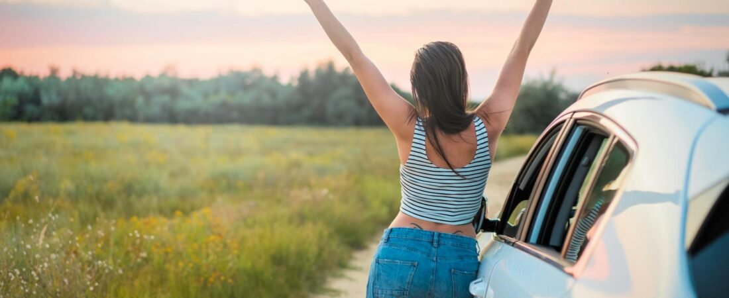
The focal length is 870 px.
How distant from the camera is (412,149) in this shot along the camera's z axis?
3.57 metres

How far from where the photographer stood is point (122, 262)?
26.1 feet

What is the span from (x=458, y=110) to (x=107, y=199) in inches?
480

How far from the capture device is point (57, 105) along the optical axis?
41.0m

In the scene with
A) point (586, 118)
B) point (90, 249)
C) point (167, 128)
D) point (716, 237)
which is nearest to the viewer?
point (716, 237)

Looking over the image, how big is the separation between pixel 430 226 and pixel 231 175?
18502mm

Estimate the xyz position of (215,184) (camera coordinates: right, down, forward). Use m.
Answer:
(-3.40, 0.81, 19.84)

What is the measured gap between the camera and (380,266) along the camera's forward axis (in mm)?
3396

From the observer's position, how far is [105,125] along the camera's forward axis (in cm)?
3559

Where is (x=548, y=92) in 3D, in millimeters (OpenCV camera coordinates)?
(11662, -3593, 55344)

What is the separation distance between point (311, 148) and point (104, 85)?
733 inches

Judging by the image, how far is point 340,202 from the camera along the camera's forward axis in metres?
14.1

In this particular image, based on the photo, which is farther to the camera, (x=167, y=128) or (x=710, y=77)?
(x=167, y=128)

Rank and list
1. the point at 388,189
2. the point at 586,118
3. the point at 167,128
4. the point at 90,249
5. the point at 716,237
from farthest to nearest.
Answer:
1. the point at 167,128
2. the point at 388,189
3. the point at 90,249
4. the point at 586,118
5. the point at 716,237

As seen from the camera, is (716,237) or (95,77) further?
(95,77)

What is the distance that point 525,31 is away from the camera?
12.9ft

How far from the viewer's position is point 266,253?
957 centimetres

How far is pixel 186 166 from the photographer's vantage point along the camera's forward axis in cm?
2322

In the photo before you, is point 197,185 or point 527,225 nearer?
point 527,225

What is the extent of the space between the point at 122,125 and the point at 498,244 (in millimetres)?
34808

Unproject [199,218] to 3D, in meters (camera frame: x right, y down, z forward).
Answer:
(-2.15, 0.91, 11.38)

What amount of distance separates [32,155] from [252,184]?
5.14 metres

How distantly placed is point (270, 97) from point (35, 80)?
29003 mm
